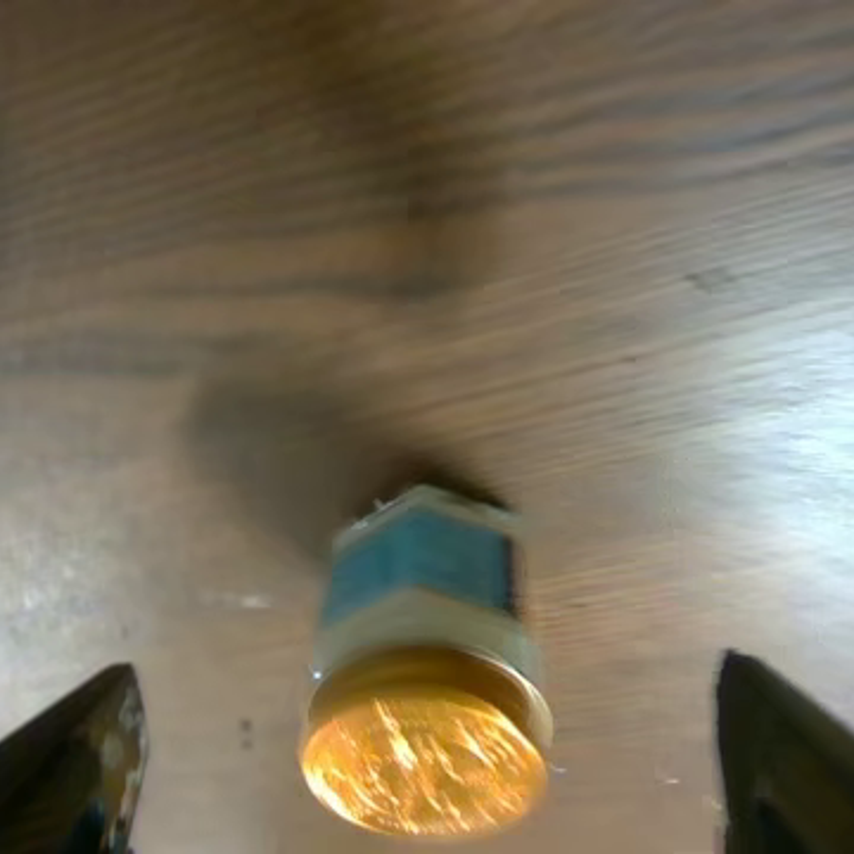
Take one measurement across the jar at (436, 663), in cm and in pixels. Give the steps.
Actual span ≈ 3.8 cm
Edge pixels: (313, 646), (537, 677)
Apparent span = √((537 - 313)² + (677 - 646)²) = 226 px
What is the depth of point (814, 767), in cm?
6.7
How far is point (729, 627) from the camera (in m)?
0.17
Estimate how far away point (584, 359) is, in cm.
13.9
